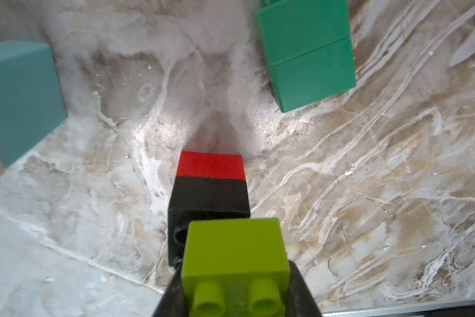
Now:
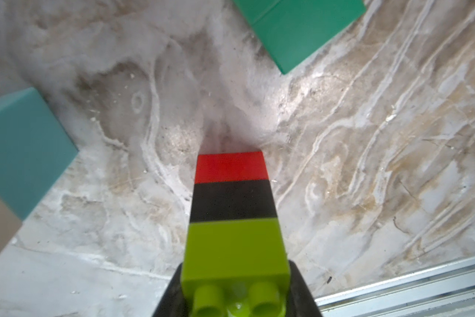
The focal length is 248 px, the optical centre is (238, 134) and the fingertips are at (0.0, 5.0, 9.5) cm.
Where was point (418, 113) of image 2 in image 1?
[368, 176]
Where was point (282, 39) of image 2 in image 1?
[290, 85]
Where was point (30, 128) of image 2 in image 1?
[37, 81]
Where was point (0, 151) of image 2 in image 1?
[8, 95]
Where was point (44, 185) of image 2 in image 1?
[31, 142]
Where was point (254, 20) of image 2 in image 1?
[274, 63]
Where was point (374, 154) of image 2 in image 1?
[328, 199]
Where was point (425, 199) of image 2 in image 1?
[356, 249]
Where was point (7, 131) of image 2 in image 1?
[19, 78]
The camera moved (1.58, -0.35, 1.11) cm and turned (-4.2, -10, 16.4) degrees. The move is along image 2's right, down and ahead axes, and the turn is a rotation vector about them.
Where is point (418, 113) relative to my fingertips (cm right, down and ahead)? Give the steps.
Same point in image 1: (368, 176)
Lens distortion: small
Corrected for the turn = (368, 176) rotated by (4.2, 10, -16.4) degrees = (433, 112)
Parallax in x = 433 - 418 = 15 px
Pixels from centre = 433 - 238 = 195 px
Depth = (focal length · move right - pixels from centre · move ahead) / parallax = (248 · 1.58 - 195 · 1.11) / 15 = (391.84 - 216.45) / 15 = 175.39 / 15 = 11.7 cm
Right of the camera = (x - centre x) · depth / focal length = (418 - 238) · 11.7 / 248 = 8.5 cm
Down from the camera = (y - centre y) · depth / focal length = (113 - 134) · 11.7 / 248 = -1.0 cm
From the fingertips = (right, down, depth) - fingertips = (8.5, -1.0, 11.7) - (0.0, 5.0, 9.5) = (8.5, -6.0, 2.2) cm
Between the fingers? no
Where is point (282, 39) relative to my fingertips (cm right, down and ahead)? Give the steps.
Same point in image 1: (290, 85)
Lens distortion: small
Corrected for the turn = (290, 85) rotated by (4.2, 10, -16.4) degrees = (318, 43)
Parallax in x = 318 - 282 = 36 px
Pixels from centre = 318 - 238 = 80 px
Depth = (focal length · move right - pixels from centre · move ahead) / parallax = (248 · 1.58 - 80 · 1.11) / 36 = (391.84 - 88.8) / 36 = 303.04 / 36 = 8.4 cm
Right of the camera ≈ 1.5 cm
Down from the camera ≈ -3.0 cm
From the fingertips = (right, down, depth) - fingertips = (1.5, -3.0, 8.4) - (0.0, 5.0, 9.5) = (1.5, -8.0, -1.1) cm
Between the fingers? no
